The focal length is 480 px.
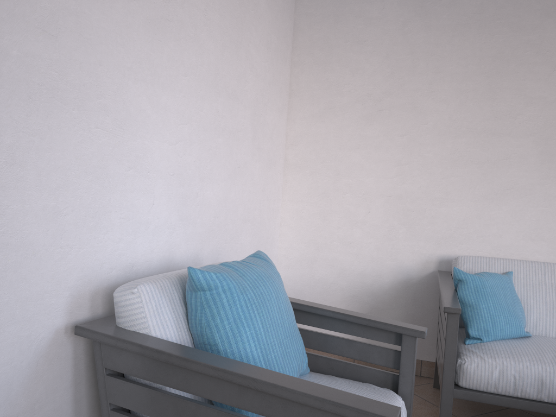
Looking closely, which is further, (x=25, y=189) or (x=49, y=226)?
(x=49, y=226)

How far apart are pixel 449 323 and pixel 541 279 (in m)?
0.77

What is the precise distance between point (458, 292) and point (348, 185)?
3.21ft

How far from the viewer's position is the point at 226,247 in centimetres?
227

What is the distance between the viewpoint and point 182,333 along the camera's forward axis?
51.4 inches

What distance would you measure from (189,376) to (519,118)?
243cm

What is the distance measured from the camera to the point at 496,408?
2.49 m

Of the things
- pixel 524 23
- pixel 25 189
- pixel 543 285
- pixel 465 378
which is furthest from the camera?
pixel 524 23

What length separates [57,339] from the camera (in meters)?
1.23

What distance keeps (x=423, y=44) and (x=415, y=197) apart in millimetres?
919

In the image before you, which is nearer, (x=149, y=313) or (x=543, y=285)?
(x=149, y=313)

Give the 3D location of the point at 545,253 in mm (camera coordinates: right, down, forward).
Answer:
(1496, 254, 2694)

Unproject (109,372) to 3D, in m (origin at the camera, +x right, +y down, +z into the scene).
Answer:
(-0.43, 0.42, 1.22)

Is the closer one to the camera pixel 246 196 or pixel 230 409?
pixel 230 409

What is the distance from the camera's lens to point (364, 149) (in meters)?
2.97

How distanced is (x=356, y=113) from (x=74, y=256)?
2.13m

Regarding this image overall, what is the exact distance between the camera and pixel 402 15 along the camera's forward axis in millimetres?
2909

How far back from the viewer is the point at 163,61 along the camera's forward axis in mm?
1624

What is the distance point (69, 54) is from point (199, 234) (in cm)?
95

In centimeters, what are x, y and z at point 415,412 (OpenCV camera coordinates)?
(67, 101, 237)

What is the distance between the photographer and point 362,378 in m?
1.73

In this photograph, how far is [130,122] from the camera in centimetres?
147

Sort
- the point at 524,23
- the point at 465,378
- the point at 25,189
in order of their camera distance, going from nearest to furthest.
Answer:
the point at 25,189 < the point at 465,378 < the point at 524,23
